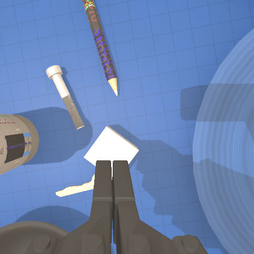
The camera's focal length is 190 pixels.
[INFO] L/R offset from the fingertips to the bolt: 4 centimetres left.
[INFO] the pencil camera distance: 16 centimetres.
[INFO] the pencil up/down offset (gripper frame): 7 centimetres up.
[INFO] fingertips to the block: 4 centimetres.
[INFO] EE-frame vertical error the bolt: 3 centimetres up.
